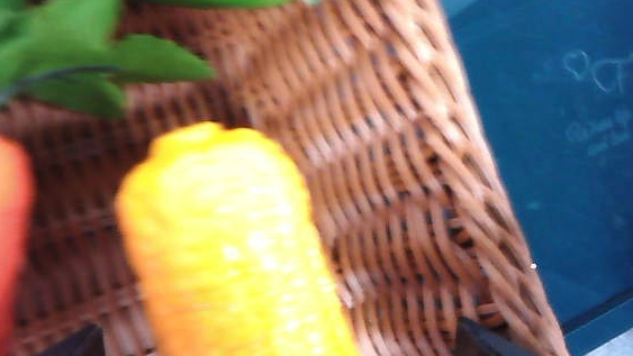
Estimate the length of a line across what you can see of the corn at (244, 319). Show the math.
Real size ≈ 4.6 cm
Opposite edges: (159, 349), (337, 288)
Size in pixels = √((337 - 159)² + (349 - 288)²) = 188 px
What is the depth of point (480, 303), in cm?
12.7
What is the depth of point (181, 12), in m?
0.16
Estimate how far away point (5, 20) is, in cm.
12.5
